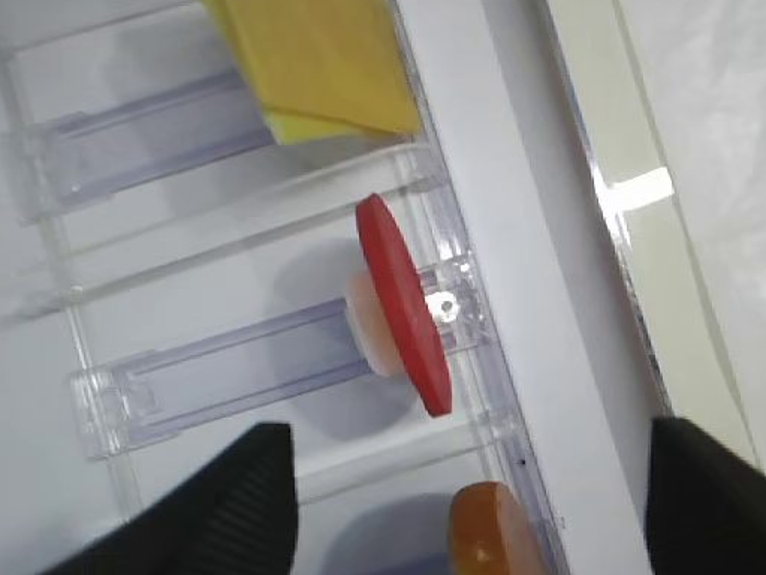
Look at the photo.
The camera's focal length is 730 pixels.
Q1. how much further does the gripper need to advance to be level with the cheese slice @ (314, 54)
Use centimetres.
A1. Something like 16.6 cm.

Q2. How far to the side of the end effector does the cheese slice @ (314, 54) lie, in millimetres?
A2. For the cheese slice @ (314, 54): 52 mm to the left.

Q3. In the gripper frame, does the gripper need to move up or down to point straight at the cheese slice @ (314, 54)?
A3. In the gripper frame, pointing straight at the cheese slice @ (314, 54) requires the gripper to move up.

